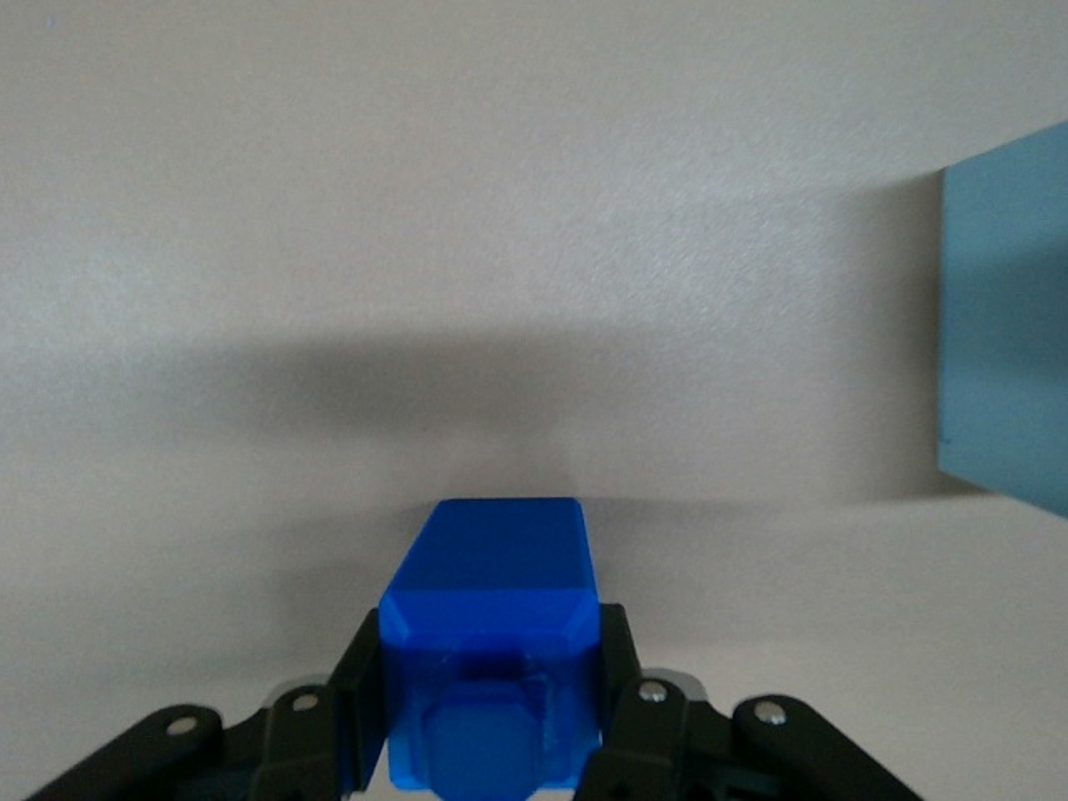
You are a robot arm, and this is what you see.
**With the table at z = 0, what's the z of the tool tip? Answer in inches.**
1.8 inches

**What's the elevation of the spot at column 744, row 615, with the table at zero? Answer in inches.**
0.0 inches

